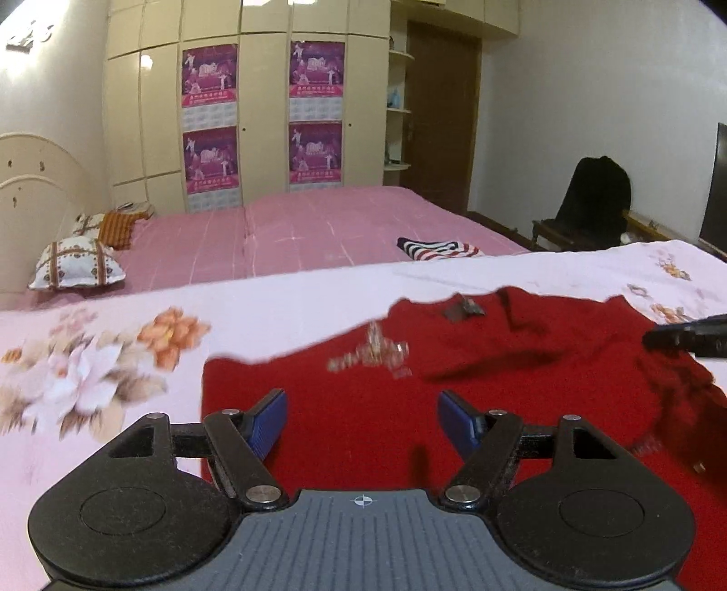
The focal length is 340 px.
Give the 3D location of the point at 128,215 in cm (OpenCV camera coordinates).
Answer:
(-126.1, -53.7, 144.0)

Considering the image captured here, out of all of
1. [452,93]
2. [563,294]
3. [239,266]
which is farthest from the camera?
[452,93]

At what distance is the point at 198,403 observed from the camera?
0.21 m

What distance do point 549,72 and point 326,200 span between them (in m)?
2.30

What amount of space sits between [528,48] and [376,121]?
1654 millimetres

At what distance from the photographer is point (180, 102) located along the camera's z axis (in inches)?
66.86

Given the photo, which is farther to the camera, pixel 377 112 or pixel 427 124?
pixel 427 124

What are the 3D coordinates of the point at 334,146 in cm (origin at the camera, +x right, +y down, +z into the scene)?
(-22.1, -125.9, 230.0)

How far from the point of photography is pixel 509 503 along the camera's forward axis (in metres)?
0.06

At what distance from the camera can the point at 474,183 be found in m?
3.35

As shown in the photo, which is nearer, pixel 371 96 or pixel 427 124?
pixel 371 96

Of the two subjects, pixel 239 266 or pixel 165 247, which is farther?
pixel 165 247

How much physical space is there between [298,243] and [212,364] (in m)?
0.92

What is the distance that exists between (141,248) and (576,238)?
2.58 m

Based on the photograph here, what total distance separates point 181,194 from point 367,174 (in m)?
1.42

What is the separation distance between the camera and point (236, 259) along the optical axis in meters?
1.13

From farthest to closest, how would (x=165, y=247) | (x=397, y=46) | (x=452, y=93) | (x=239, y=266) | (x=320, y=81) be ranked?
(x=452, y=93) > (x=397, y=46) > (x=320, y=81) > (x=165, y=247) > (x=239, y=266)

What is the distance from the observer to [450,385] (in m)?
0.23

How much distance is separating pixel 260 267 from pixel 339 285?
699 mm

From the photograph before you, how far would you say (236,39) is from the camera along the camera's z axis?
1586mm

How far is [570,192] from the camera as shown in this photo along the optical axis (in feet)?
6.91

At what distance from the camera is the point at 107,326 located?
0.27m

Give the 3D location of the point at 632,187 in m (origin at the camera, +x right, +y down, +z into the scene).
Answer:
(1.880, -0.898, 1.701)
